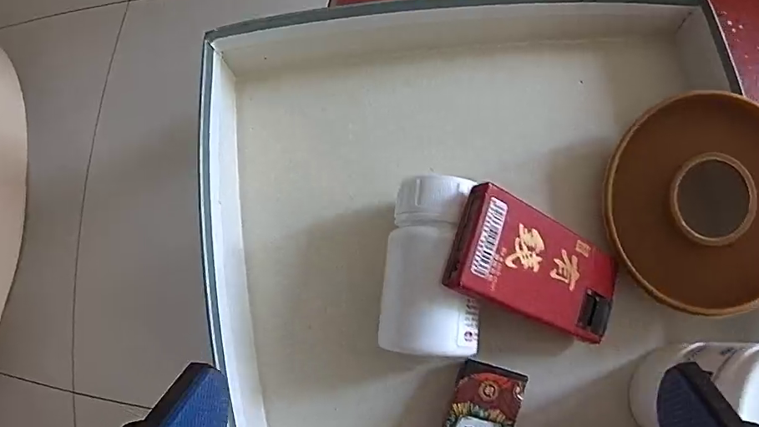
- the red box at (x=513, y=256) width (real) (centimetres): 3
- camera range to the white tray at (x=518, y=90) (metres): 0.21
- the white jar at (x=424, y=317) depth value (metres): 0.16
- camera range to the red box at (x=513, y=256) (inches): 6
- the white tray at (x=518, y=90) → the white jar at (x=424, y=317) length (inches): 4
